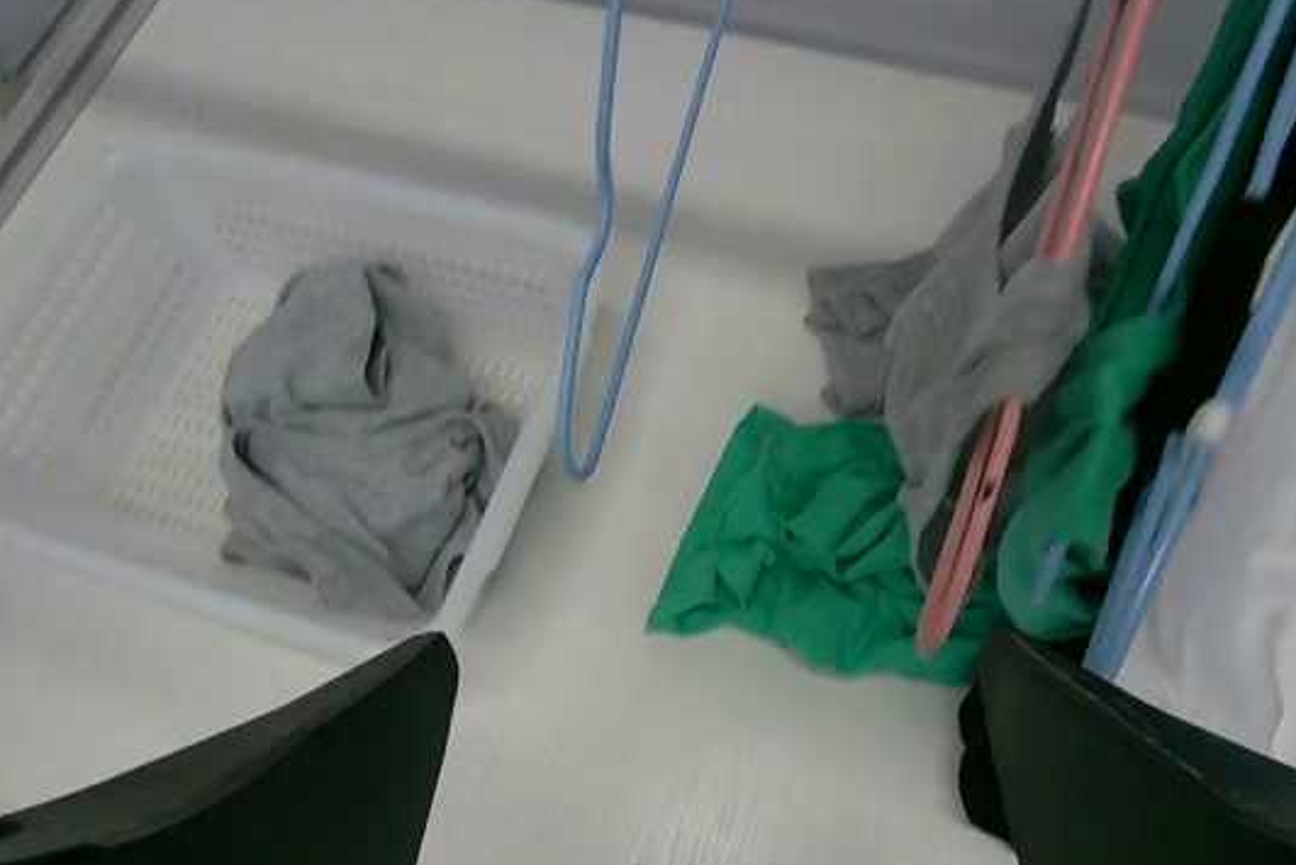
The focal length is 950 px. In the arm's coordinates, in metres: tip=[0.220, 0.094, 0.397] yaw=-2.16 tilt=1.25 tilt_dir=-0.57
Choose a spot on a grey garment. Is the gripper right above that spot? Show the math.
Grey garment: at (364, 451)
Going straight down, the gripper lands at: (772, 835)
Error right in the image: about -0.223 m
Error up in the image: about 0.202 m
Image right, in the arm's axes = (cos(yaw), sin(yaw)) = (cos(-2.16), sin(-2.16)) = (-0.556, -0.831)
Image up, in the arm's axes = (-sin(yaw), cos(yaw)) = (0.831, -0.556)
Move = error right * image right + error up * image up = -0.223 * (-0.556, -0.831) + 0.202 * (0.831, -0.556) = (0.292, 0.073) m
Target = tip + move = (0.220, 0.094) + (0.292, 0.073) = (0.512, 0.167) m
Length of the move = sqrt(0.292^2 + 0.073^2) = 0.301 m
Lined up (within 0.02 m)? 0.301 >= 0.02, so no
